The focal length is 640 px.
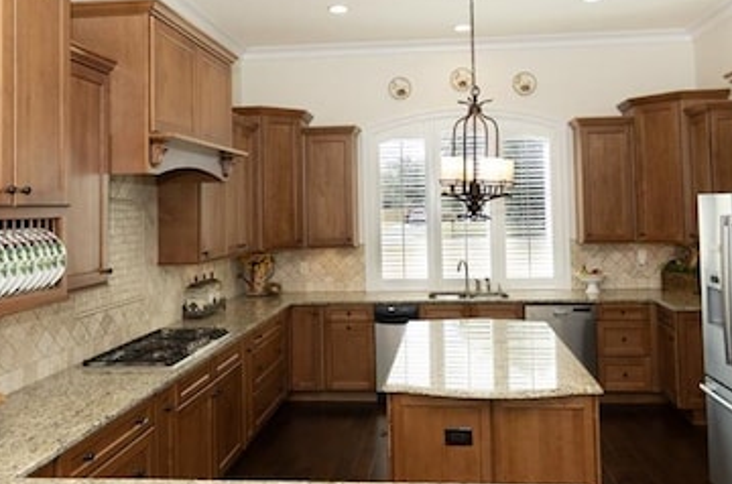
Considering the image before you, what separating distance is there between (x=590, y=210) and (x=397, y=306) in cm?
194

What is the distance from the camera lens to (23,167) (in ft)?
7.40

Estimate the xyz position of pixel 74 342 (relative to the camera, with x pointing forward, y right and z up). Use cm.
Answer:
(345, -154, -52)

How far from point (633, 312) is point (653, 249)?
82 cm

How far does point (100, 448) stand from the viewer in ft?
8.57

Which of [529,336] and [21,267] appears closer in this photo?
[21,267]

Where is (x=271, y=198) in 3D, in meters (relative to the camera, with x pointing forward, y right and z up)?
(5.83, -0.86, 0.41)

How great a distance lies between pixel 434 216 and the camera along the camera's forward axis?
6.22 m

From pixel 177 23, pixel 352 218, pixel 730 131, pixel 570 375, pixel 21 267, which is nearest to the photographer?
pixel 21 267

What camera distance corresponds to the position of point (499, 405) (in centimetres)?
282

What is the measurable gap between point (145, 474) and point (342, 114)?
4064 mm

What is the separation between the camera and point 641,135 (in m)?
5.43

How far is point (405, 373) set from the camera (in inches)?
120

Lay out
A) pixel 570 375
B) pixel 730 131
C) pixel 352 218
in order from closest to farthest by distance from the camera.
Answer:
pixel 570 375, pixel 730 131, pixel 352 218

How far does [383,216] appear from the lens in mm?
6303

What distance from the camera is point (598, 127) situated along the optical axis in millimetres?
5639

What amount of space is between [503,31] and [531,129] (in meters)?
0.98

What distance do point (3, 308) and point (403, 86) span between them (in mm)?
4605

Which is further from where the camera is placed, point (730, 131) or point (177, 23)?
point (730, 131)

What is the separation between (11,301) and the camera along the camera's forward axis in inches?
89.4

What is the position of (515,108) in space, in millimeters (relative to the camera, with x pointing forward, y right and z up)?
(6063, 1454, 1302)

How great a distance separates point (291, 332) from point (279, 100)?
2302 mm

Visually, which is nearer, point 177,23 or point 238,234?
point 177,23
